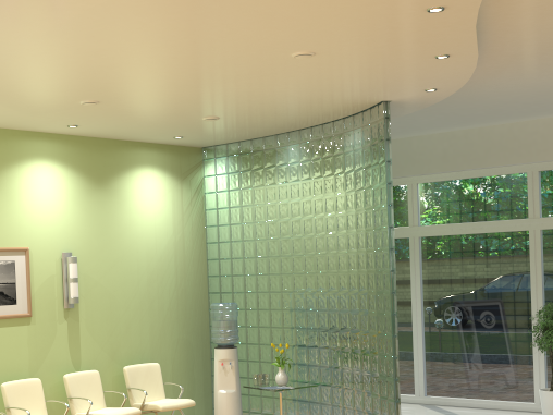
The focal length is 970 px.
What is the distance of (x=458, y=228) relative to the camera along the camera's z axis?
1250cm

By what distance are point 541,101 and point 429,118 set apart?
1.29 metres

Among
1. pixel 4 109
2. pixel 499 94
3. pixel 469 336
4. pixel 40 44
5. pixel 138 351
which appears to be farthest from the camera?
pixel 469 336

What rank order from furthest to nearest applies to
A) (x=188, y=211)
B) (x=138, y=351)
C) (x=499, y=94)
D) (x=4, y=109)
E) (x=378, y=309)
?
(x=188, y=211)
(x=138, y=351)
(x=499, y=94)
(x=378, y=309)
(x=4, y=109)

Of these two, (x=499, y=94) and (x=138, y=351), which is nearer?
(x=499, y=94)

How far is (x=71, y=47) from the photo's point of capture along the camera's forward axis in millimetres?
6266

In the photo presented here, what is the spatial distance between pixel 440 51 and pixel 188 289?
5.22 m

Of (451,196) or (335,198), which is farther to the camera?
(451,196)

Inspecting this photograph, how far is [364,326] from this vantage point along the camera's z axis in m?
9.55

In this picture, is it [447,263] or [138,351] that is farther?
[447,263]

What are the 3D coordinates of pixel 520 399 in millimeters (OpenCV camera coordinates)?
(2991, 2355, 11939)

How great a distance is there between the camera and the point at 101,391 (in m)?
9.86

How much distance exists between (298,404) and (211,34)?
5.50m

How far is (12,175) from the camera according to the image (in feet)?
31.0

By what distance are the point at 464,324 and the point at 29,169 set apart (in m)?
5.92

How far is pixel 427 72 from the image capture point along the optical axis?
7.77 m

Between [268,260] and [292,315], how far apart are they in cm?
71

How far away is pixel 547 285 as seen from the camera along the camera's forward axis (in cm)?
1180

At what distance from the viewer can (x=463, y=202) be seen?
12.5 meters

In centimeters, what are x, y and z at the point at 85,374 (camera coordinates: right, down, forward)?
(-197, 172, 978)

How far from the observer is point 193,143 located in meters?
11.2

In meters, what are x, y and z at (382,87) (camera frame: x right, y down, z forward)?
(0.88, -1.00, 8.33)

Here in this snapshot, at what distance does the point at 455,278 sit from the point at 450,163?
1455 mm
